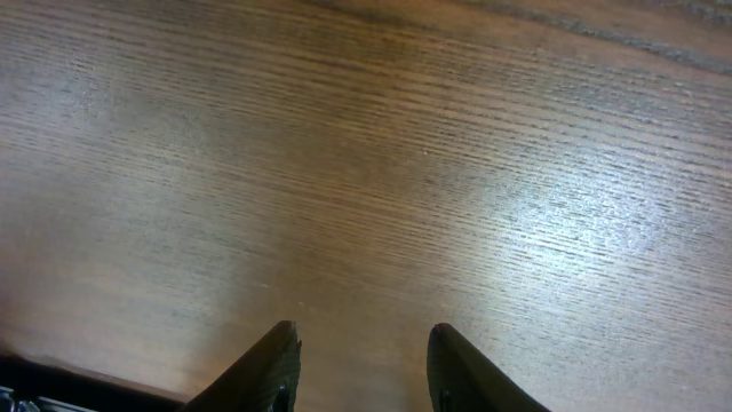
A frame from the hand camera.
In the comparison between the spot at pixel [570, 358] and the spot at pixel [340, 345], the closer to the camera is the spot at pixel [570, 358].
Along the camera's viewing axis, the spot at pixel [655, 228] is 128 mm out.
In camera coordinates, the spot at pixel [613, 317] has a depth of 157 mm.
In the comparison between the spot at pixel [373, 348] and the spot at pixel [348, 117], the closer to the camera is the spot at pixel [348, 117].
